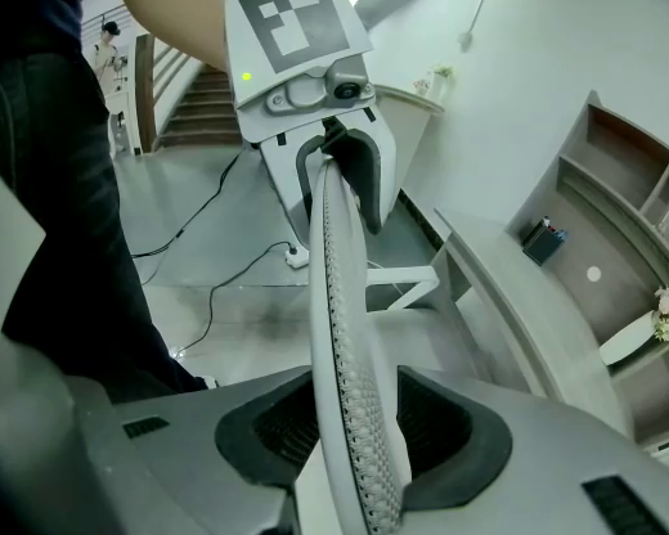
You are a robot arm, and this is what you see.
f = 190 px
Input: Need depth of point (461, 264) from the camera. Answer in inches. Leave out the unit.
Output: 18.0
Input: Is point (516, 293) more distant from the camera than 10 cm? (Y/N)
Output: Y
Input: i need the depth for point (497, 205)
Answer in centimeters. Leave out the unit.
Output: 67.7
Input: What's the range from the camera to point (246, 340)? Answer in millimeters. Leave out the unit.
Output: 854
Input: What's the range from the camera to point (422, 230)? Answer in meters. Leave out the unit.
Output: 1.200
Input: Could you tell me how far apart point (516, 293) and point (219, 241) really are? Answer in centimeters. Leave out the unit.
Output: 111.3
